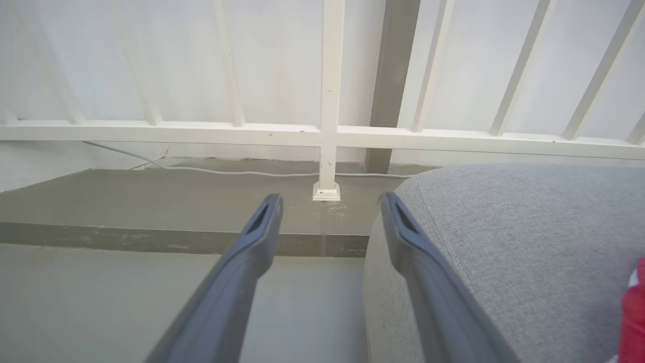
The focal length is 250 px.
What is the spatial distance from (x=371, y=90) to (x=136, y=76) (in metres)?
0.600

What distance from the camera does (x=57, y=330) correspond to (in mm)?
419

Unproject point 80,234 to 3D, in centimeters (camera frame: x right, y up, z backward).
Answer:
(-56.0, -12.7, -55.1)

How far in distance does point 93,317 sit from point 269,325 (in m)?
0.338

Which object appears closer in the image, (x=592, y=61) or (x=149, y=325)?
(x=149, y=325)

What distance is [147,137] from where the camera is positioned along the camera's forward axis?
56.1 centimetres

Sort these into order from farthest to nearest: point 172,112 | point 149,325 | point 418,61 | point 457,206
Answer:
point 172,112 → point 418,61 → point 149,325 → point 457,206

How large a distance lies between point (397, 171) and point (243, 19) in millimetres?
619

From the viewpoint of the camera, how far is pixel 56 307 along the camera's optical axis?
45.4cm

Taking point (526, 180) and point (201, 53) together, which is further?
point (201, 53)

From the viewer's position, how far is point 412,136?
21.97 inches

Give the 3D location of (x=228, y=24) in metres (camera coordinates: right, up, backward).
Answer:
(-0.177, 0.294, -0.460)

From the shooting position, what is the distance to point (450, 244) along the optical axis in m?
0.204

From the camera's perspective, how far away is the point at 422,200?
25.9cm

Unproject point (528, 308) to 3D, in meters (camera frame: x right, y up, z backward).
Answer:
(0.125, -0.078, -0.144)

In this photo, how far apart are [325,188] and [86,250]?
0.598 metres

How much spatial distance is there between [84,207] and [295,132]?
55.9 cm

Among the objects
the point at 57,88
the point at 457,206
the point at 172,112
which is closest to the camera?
the point at 457,206

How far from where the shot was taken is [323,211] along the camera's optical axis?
0.608m

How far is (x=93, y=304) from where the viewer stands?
0.467 m

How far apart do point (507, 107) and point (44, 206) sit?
1.128 metres

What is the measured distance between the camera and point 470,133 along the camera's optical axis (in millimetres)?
573
